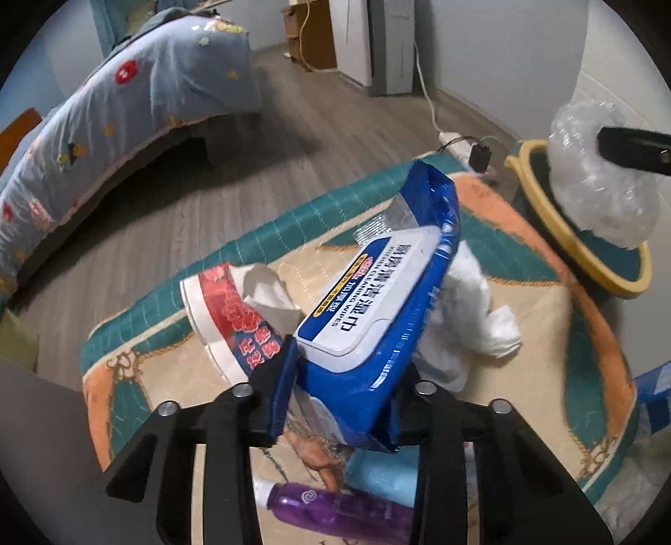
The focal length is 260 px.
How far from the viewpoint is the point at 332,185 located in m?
0.609

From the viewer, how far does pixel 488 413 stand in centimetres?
6.2

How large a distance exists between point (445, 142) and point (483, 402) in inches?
29.40

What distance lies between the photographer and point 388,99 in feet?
2.892

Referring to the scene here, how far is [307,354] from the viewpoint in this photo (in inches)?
4.12

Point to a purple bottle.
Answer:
(335,507)

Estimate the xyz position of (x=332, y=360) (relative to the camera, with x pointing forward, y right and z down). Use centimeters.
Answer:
(9.4, -0.1, 3.2)

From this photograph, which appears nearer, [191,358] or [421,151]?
[191,358]

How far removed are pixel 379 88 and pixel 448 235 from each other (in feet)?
3.652

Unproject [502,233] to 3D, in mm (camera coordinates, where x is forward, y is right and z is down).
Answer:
(203, 156, -41)

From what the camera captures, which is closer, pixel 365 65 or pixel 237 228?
pixel 237 228

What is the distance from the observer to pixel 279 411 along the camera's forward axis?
0.074 m

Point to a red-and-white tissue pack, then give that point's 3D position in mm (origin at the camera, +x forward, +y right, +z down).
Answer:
(230, 310), at (176, -77, 24)

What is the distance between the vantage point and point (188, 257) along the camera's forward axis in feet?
1.779

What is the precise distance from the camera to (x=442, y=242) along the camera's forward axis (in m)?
0.103

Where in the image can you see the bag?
[599,179]

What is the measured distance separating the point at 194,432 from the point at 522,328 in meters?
0.218

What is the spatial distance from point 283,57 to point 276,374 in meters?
2.562

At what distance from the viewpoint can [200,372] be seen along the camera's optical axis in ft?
0.573

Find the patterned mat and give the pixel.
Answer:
[566,335]

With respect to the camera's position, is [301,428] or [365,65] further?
[365,65]
